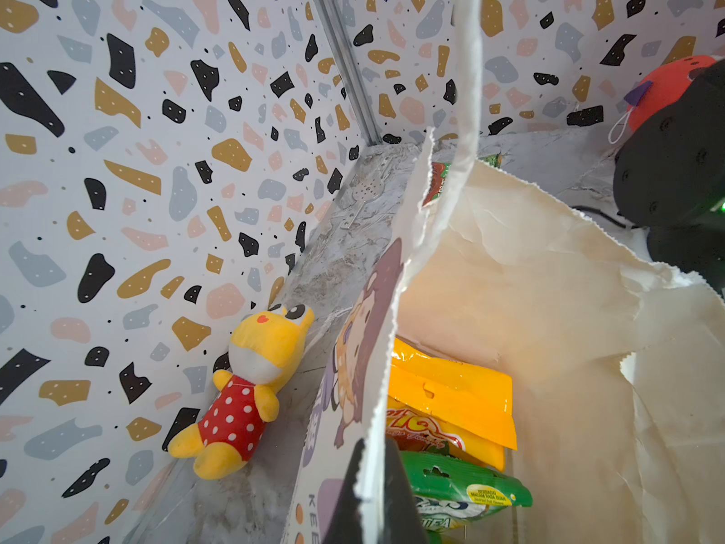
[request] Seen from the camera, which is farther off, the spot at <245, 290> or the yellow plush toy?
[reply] the spot at <245, 290>
